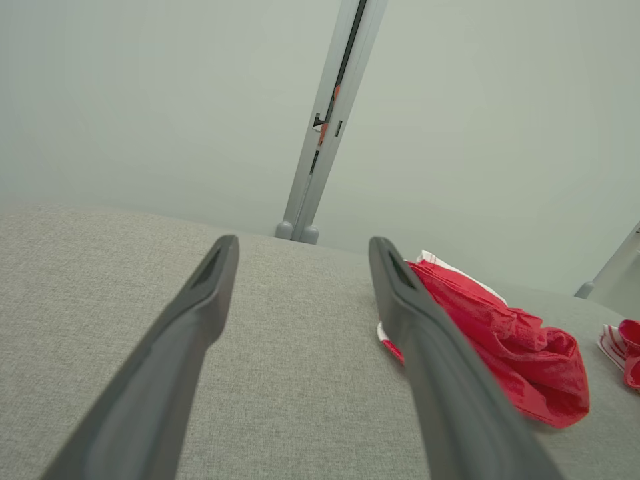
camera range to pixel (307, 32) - 0.595 m
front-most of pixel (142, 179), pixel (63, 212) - pixel (63, 212)
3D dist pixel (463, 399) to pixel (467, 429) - 0.005 m
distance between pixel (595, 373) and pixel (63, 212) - 0.662 m
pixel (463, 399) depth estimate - 0.062 m
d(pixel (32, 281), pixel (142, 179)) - 0.468 m
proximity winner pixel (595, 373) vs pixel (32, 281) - pixel (32, 281)
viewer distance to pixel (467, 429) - 0.058 m
